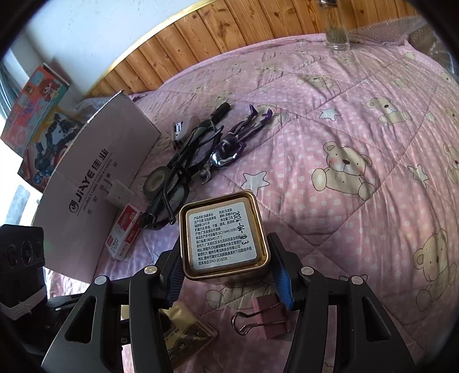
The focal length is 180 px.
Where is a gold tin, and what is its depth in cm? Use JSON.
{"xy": [220, 229], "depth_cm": 9.4}
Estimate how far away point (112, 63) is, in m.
0.497
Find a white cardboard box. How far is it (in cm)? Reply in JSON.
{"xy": [104, 153], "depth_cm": 21.5}
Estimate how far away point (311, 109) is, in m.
0.186
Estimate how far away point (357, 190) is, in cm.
11.7
